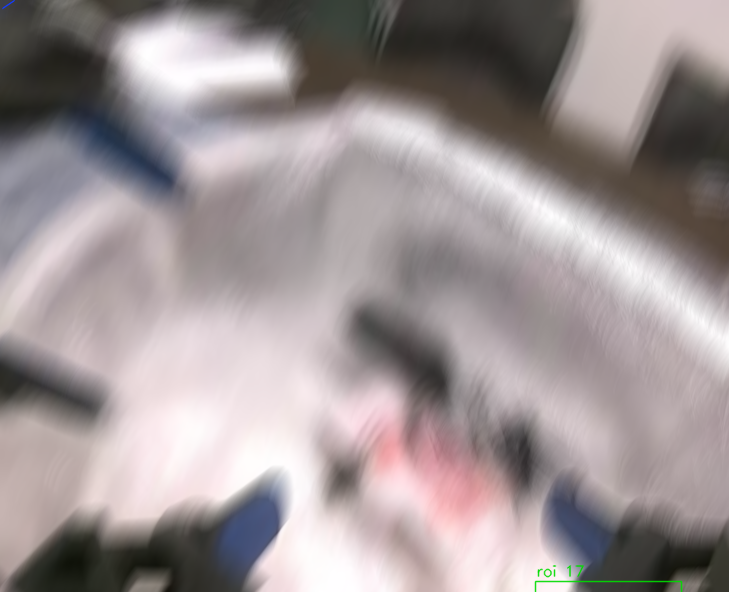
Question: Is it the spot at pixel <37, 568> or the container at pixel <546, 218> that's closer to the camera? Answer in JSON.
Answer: {"answer": "spot at pixel <37, 568>"}

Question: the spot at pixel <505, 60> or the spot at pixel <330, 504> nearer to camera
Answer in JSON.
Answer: {"answer": "spot at pixel <330, 504>"}

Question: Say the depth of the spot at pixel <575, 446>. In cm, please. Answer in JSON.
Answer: {"answer_cm": 27.1}

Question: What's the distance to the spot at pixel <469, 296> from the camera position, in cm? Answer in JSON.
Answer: {"answer_cm": 28.7}

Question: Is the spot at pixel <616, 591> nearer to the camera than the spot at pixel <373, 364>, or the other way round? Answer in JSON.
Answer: {"answer": "spot at pixel <616, 591>"}

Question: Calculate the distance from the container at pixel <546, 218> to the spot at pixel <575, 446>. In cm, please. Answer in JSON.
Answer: {"answer_cm": 14.3}

